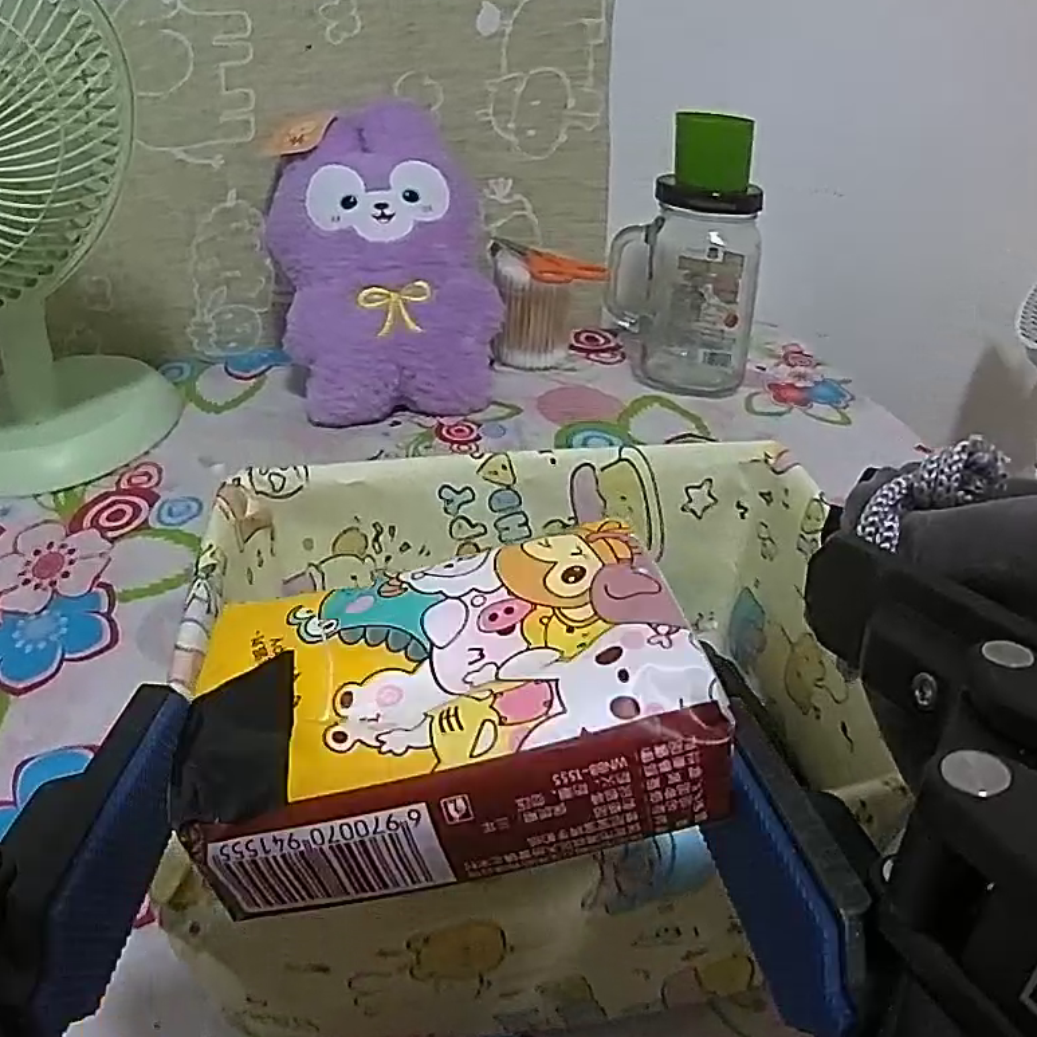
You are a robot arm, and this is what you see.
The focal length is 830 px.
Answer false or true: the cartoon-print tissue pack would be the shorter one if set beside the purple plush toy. True.
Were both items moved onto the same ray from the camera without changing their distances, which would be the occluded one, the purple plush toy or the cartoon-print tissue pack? The purple plush toy.
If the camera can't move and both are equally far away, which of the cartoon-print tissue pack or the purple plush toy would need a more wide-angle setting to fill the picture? The purple plush toy.
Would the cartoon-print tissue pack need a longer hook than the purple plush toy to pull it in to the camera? No.
